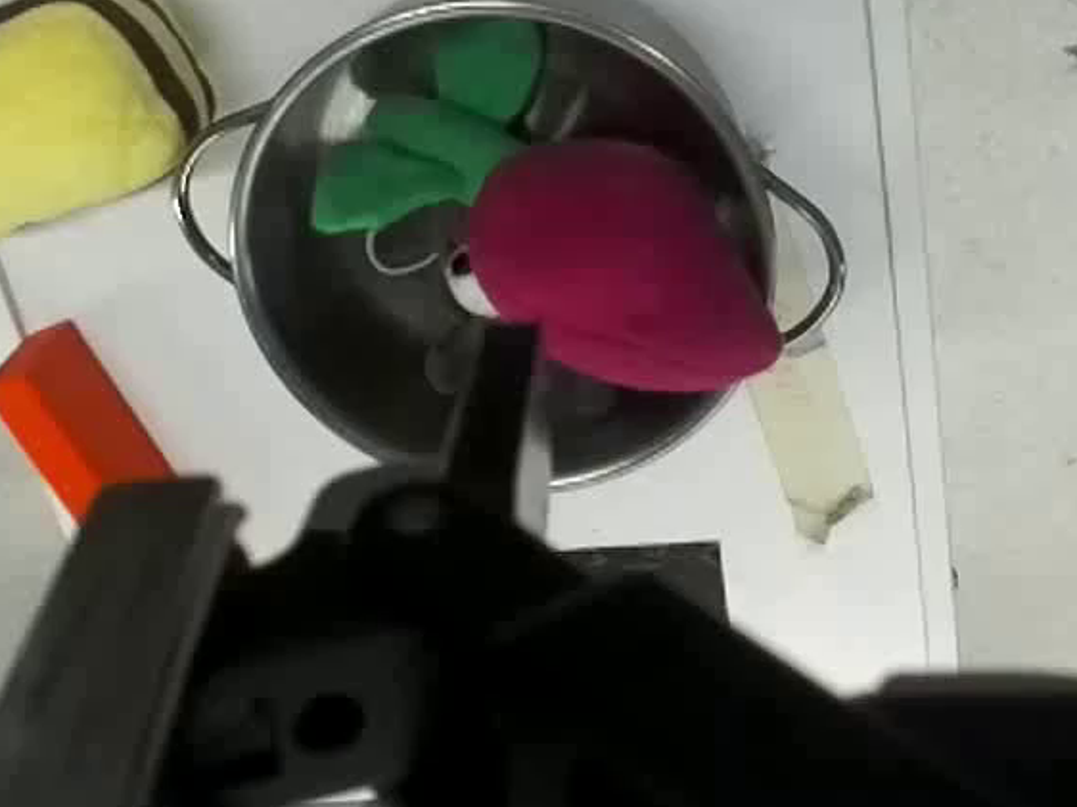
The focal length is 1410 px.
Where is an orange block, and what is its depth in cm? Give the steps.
Location: (58, 401)
Endpoints: (27, 455), (120, 391)
Size in pixels = sqrt((120 - 27)^2 + (455 - 391)^2) = 113 px
True size: about 3.0 cm
Depth = focal length * true size / size in pixels = 1410 * 3.0 / 113 = 37.4 cm
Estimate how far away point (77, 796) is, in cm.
8.0
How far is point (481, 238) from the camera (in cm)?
30.5
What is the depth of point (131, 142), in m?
0.316
